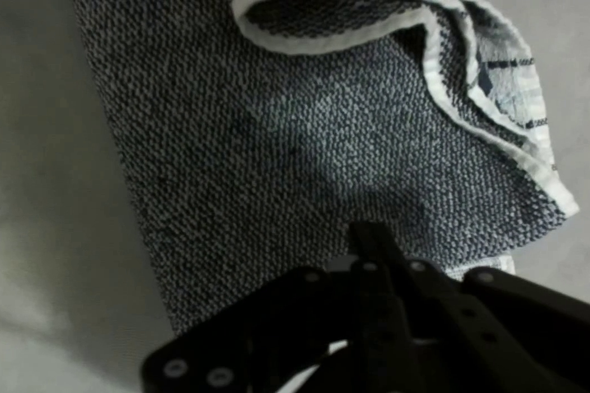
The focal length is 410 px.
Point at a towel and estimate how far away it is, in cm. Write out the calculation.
Location: (310, 115)
Edge pixels: (123, 167), (540, 87)
Apparent size = √((540 − 123)² + (167 − 87)²) = 425 px
True size ≈ 21.3 cm
Distance = focal length × true size ÷ apparent size = 410 × 21.3 ÷ 425 = 20.5 cm
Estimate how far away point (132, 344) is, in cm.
23.1
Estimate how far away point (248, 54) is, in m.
0.199
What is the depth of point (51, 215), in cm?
22.1
